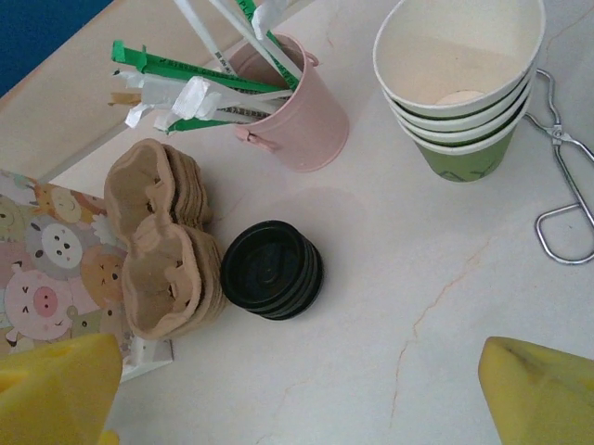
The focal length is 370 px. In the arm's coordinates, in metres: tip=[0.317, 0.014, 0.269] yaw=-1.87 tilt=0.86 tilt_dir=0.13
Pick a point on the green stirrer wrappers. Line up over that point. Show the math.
Green stirrer wrappers: pixel (186, 68)
Where the gripper would land: (427, 338)
Gap right in the image ≈ -0.155 m
Gap up in the image ≈ 0.217 m
Image right, in the arm's axes = (cos(yaw), sin(yaw)) = (cos(-1.87), sin(-1.87)) = (-0.295, -0.956)
Image up, in the arm's axes = (-sin(yaw), cos(yaw)) = (0.956, -0.295)
Move = gap right × image right + gap up × image up = -0.155 × (-0.295, -0.956) + 0.217 × (0.956, -0.295) = (0.253, 0.084) m
New position = tip + move = (0.317, 0.014) + (0.253, 0.084) = (0.570, 0.098) m
Distance to move = √(0.253² + 0.084²) = 0.267 m
Already lined up (within 0.02 m)? 0.267 ≥ 0.02, so no
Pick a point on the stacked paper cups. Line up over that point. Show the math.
Stacked paper cups: pixel (460, 83)
Where the gripper would land: (427, 338)
Gap right in the image ≈ 0.051 m
Gap up in the image ≈ 0.193 m
Image right, in the arm's axes = (cos(yaw), sin(yaw)) = (cos(-1.87), sin(-1.87)) = (-0.295, -0.956)
Image up, in the arm's axes = (-sin(yaw), cos(yaw)) = (0.956, -0.295)
Move = gap right × image right + gap up × image up = 0.051 × (-0.295, -0.956) + 0.193 × (0.956, -0.295) = (0.169, -0.106) m
New position = tip + move = (0.317, 0.014) + (0.169, -0.106) = (0.486, -0.092) m
Distance to move = √(0.169² + (-0.106)²) = 0.199 m
Already lined up (within 0.02 m)? 0.199 ≥ 0.02, so no
